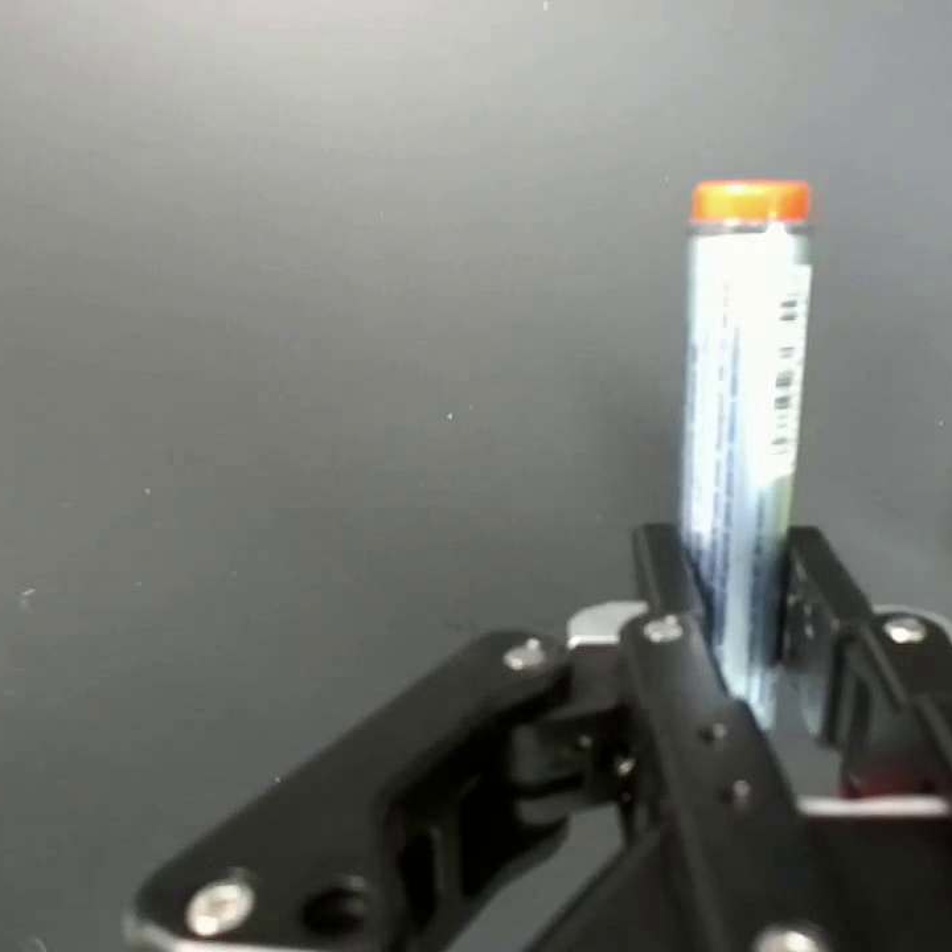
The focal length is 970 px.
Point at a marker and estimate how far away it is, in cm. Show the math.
Location: (746, 409)
Edge pixels: (682, 451), (796, 455)
Span in pixels = √((796 − 682)² + (455 − 451)²) = 114 px
True span ≈ 1.8 cm
Depth = focal length × true span ÷ span in pixels = 970 × 1.8 ÷ 114 = 15.3 cm
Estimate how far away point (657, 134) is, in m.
0.31
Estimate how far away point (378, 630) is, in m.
0.34
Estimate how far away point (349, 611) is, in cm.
34.1
